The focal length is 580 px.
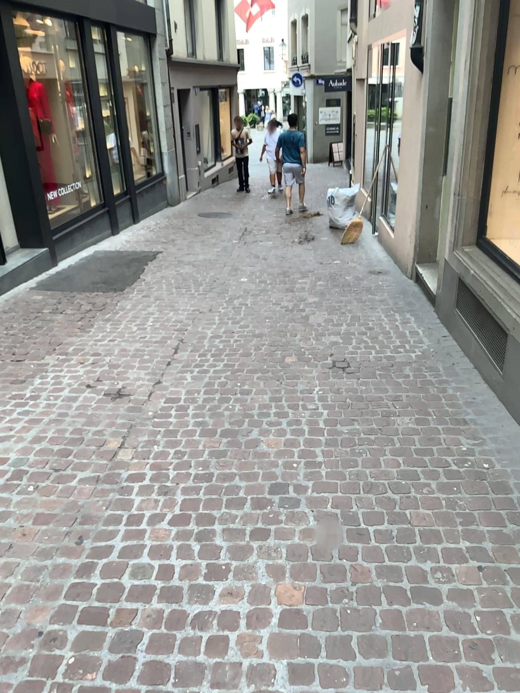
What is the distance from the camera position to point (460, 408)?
131 inches

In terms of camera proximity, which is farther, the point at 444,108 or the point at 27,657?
the point at 444,108

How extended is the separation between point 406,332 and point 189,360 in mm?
1715

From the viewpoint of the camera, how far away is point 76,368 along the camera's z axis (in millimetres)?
4145

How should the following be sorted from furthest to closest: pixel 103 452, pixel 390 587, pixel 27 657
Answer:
pixel 103 452, pixel 390 587, pixel 27 657

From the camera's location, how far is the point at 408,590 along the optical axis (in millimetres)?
2045

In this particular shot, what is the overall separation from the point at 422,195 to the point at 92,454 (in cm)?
347

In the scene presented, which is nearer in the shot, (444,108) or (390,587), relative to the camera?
(390,587)

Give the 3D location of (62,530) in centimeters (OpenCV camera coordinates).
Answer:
(-83, 81, 246)

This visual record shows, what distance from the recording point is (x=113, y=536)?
242cm

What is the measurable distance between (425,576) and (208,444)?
53.7 inches

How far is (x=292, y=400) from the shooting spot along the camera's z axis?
3.55m

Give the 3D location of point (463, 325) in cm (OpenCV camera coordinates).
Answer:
(136, -9, 387)

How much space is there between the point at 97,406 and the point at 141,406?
0.88 ft

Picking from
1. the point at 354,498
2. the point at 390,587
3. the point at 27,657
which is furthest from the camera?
the point at 354,498

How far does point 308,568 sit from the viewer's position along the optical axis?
2178 millimetres

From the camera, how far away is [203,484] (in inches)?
108

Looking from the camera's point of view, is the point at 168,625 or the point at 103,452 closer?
the point at 168,625

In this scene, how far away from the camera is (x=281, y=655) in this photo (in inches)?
72.0

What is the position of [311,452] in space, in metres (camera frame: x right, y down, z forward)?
(0.27, 0.58, 2.97)

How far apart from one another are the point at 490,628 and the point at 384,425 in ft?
4.56

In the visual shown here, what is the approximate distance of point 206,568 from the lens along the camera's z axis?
2209 mm

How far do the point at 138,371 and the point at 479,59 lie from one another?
315 centimetres
